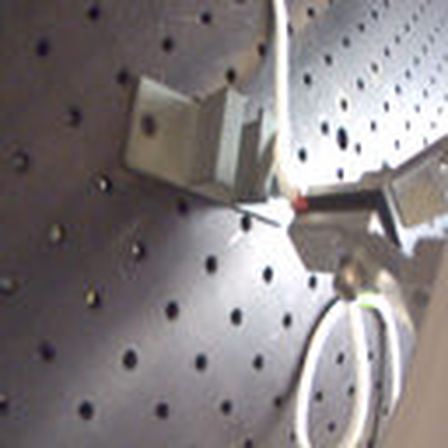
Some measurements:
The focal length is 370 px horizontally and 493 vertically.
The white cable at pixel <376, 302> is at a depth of 9.5 inches.
